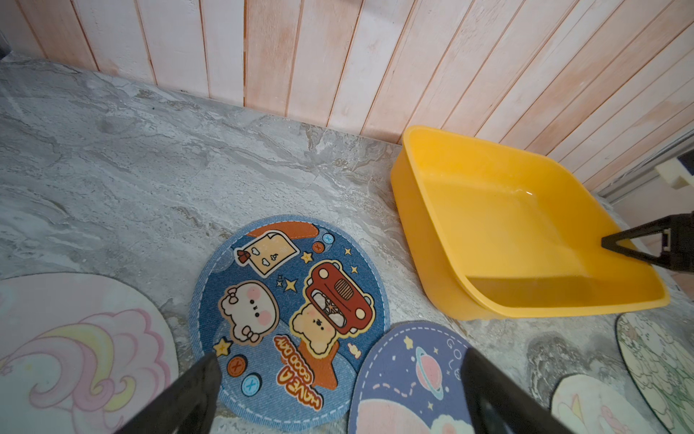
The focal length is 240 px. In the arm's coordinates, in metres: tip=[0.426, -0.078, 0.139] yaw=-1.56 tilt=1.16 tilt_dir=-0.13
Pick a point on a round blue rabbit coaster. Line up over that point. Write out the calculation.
Round blue rabbit coaster: pixel (290, 318)
Going straight down, the gripper lands at: (293, 392)
Offset right in the picture ~ -0.009 m
Offset up in the picture ~ 0.051 m
Picture right, in the arm's axes = (cos(yaw), sin(yaw)) = (cos(-1.56), sin(-1.56)) = (0.011, -1.000)
Picture up, in the arm's axes = (-sin(yaw), cos(yaw)) = (1.000, 0.011)
Move = offset right * picture right + offset up * picture up = -0.009 * (0.011, -1.000) + 0.051 * (1.000, 0.011) = (0.051, 0.010) m
Target = tip + move = (0.426, -0.078) + (0.051, 0.010) = (0.477, -0.068) m
Distance to move = sqrt(0.051**2 + 0.010**2) = 0.052 m
Lined up before moving (within 0.02 m)? 0.052 >= 0.02, so no
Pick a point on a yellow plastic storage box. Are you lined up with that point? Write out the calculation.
Yellow plastic storage box: pixel (504, 223)
Going straight down, the gripper lands at: (293, 392)
Offset right in the picture ~ 0.311 m
Offset up in the picture ~ 0.220 m
Picture right, in the arm's axes = (cos(yaw), sin(yaw)) = (cos(-1.56), sin(-1.56)) = (0.011, -1.000)
Picture up, in the arm's axes = (-sin(yaw), cos(yaw)) = (1.000, 0.011)
Move = offset right * picture right + offset up * picture up = 0.311 * (0.011, -1.000) + 0.220 * (1.000, 0.011) = (0.223, -0.309) m
Target = tip + move = (0.426, -0.078) + (0.223, -0.309) = (0.649, -0.387) m
Distance to move = sqrt(0.223**2 + (-0.309)**2) = 0.381 m
Lined up (within 0.02 m)? 0.381 >= 0.02, so no
